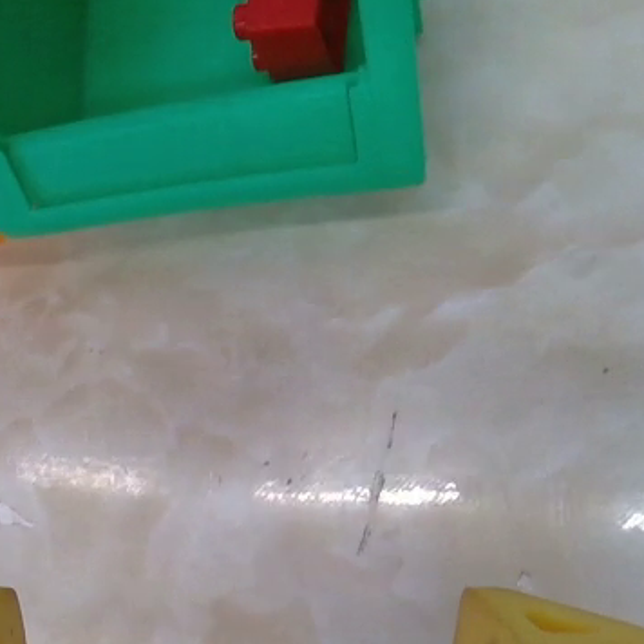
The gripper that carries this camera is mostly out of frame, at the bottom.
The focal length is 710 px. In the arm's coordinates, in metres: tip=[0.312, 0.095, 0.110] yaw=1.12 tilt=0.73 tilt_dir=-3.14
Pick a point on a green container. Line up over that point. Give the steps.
Green container: pixel (199, 149)
Where the gripper would land: (378, 560)
Offset right in the picture ≈ -0.032 m
Offset up in the picture ≈ 0.101 m
Picture right, in the arm's axes = (cos(yaw), sin(yaw)) = (cos(1.12), sin(1.12)) = (0.436, 0.900)
Picture up, in the arm's axes = (-sin(yaw), cos(yaw)) = (-0.900, 0.436)
Move = offset right × picture right + offset up × picture up = -0.032 × (0.436, 0.900) + 0.101 × (-0.900, 0.436) = (-0.105, 0.015) m
New position = tip + move = (0.312, 0.095) + (-0.105, 0.015) = (0.207, 0.110) m
Distance to move = √((-0.105)² + 0.015²) = 0.106 m
Already lined up (within 0.02 m)? 0.106 ≥ 0.02, so no
